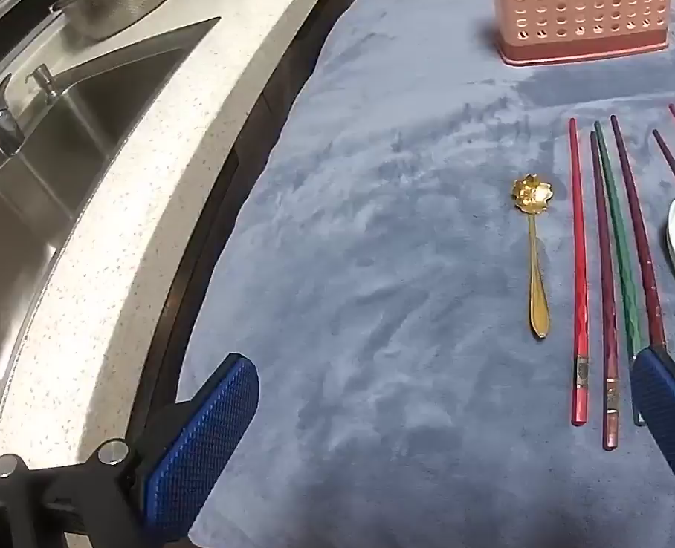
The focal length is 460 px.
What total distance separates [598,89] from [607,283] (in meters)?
0.203

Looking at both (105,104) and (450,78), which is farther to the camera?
(105,104)

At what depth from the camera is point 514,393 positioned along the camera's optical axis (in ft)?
0.769

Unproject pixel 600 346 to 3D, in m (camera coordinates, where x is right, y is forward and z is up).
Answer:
(0.147, 0.229, -0.046)

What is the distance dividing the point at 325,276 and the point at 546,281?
14.6 cm

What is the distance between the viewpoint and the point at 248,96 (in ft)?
1.457

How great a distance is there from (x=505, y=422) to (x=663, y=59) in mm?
382

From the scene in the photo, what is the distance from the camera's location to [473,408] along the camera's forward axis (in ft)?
0.782

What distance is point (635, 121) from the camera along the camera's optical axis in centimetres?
29.9

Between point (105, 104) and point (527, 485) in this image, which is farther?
point (105, 104)

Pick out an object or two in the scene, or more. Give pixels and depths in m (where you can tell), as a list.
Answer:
- steel sink [17,211]
- blue plush cloth [403,270]: 0.298 m
- gold spoon [536,256]: 0.272 m

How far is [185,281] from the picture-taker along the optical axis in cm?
36.3

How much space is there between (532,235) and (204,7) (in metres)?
0.613

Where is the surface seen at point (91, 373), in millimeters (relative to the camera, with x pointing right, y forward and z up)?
(-170, 274, -70)

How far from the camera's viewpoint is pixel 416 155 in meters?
0.353

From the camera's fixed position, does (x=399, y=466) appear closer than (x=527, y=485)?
No

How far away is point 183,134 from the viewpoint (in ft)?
1.287

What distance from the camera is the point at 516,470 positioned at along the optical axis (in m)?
0.212
